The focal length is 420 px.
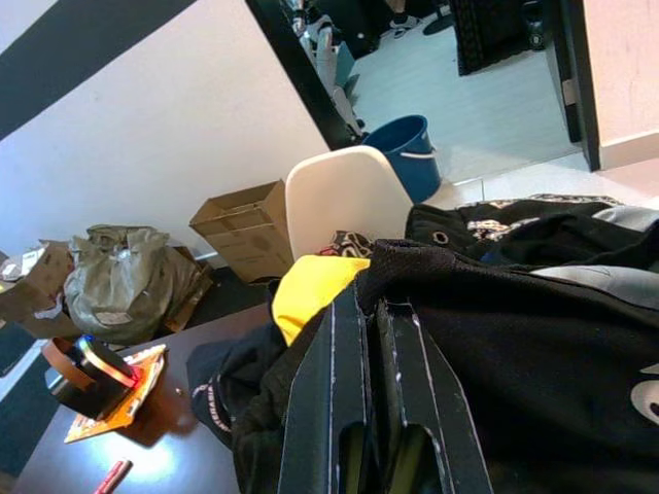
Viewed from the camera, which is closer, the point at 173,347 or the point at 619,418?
the point at 619,418

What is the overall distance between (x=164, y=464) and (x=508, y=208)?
1.518ft

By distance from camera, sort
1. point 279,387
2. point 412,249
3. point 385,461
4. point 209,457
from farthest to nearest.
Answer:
point 209,457, point 279,387, point 412,249, point 385,461

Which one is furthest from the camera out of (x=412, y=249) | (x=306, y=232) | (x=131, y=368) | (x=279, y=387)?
(x=306, y=232)

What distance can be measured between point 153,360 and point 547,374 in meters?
0.622

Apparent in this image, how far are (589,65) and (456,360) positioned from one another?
1521 mm

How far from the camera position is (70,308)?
185.9cm

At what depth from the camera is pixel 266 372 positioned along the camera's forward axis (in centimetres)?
34.1

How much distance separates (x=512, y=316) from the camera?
102 mm

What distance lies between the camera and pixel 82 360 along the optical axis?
1.788ft

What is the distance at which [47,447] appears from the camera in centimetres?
60.0

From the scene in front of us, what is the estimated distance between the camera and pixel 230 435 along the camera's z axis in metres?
0.344

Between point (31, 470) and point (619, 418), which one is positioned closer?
point (619, 418)

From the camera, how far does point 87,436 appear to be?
571 mm

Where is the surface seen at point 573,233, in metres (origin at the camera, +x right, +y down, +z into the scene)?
(0.190, -0.009, 0.324)

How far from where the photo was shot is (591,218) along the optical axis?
0.329m

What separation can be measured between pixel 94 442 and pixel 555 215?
0.623 meters

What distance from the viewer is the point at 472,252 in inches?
13.78

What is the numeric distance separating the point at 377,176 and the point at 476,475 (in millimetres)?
709

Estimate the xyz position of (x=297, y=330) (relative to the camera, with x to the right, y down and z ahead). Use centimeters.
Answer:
(-2.7, 6.7, 32.2)

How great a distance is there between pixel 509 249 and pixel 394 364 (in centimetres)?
28.7

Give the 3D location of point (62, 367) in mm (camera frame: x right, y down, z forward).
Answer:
(-341, 156, 523)

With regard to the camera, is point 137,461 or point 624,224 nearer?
point 624,224
